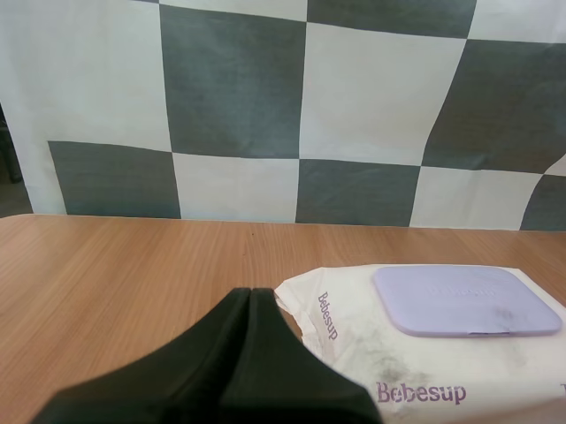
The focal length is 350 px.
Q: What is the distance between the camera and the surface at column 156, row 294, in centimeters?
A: That's 32 cm.
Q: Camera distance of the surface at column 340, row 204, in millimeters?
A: It's 461 mm away.
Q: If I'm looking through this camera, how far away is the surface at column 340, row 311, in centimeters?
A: It's 23 cm away.
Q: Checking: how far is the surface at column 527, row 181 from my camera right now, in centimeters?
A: It's roughly 44 cm from the lens.
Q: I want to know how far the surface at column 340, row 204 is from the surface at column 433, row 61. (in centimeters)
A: About 20 cm, straight-line.
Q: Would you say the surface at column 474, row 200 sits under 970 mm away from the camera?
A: Yep
